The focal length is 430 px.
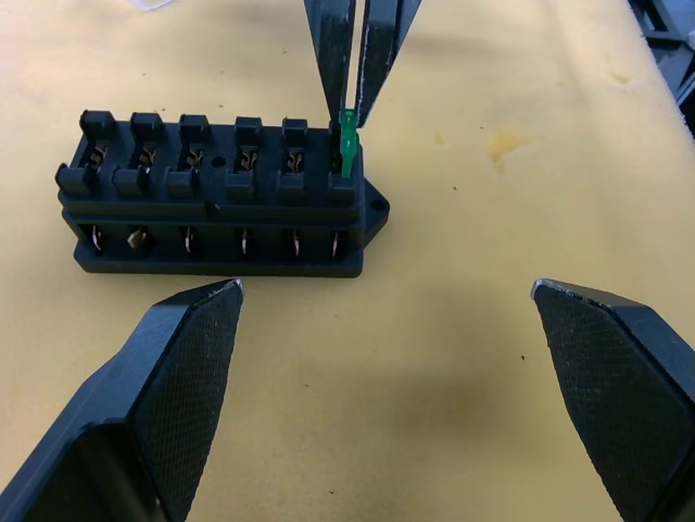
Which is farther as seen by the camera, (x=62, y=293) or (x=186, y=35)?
(x=186, y=35)

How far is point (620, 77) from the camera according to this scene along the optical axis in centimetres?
20.5

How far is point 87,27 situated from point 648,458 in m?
0.264

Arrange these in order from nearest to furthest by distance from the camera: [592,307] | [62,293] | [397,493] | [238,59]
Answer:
[592,307], [397,493], [62,293], [238,59]

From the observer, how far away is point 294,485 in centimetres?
10.6

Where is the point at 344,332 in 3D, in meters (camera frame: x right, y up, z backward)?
(-0.001, -0.022, -0.129)

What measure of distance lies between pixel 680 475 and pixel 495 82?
0.177 meters

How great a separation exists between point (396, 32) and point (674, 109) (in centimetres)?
15.9

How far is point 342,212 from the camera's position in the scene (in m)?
0.120

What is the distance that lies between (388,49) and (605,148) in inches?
4.53

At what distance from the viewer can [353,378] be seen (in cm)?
12.1

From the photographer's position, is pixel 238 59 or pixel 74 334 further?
pixel 238 59

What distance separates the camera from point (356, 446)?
0.111m

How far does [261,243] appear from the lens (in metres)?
0.130

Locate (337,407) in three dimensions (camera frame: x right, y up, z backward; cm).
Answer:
(-0.3, -4.0, -11.6)

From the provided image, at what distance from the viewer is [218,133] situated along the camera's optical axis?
0.440ft

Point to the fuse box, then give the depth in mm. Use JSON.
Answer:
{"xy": [217, 196], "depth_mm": 121}

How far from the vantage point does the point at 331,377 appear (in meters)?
0.121
